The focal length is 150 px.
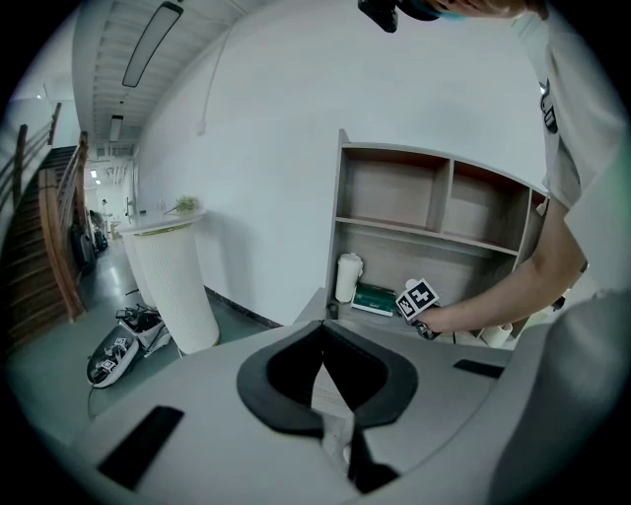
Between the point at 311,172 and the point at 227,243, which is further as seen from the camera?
the point at 227,243

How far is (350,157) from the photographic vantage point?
454 millimetres

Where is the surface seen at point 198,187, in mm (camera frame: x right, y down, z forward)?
(-833, -441, 832)

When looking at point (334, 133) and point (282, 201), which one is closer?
point (334, 133)

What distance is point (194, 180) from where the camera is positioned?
0.831m

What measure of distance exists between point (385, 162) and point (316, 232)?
1.208ft

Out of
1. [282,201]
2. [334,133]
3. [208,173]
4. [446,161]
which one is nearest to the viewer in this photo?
[446,161]

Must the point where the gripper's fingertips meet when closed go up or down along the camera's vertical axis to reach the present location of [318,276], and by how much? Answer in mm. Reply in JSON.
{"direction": "down", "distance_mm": 64}

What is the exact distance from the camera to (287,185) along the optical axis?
1.967 feet

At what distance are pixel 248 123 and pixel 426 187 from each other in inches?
33.44

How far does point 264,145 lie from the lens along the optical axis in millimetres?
581

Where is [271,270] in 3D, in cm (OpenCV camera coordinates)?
(-24.4, 10.6, 76.1)

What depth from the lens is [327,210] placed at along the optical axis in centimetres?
56.6

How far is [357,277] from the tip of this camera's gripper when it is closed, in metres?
0.461

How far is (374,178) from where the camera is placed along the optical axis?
0.477m

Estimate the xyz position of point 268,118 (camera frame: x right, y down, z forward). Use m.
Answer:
(-0.228, -0.612, 0.537)

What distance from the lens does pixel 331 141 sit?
484mm

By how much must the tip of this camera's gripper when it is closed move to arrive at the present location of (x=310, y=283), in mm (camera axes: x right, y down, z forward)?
(-45, 102, 583)

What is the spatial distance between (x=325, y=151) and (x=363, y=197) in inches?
9.00

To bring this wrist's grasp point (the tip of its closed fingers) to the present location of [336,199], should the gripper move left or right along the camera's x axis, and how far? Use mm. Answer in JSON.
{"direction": "right", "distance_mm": 47}

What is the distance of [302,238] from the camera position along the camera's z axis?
2.101ft

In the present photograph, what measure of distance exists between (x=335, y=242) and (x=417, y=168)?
38.5 centimetres

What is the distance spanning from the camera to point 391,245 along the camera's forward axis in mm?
512

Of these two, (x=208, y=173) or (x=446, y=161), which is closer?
(x=446, y=161)

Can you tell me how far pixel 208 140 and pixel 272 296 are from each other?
1.076 meters

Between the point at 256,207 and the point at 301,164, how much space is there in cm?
30.3

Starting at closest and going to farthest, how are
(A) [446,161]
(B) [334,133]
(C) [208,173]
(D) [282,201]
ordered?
1. (A) [446,161]
2. (B) [334,133]
3. (D) [282,201]
4. (C) [208,173]
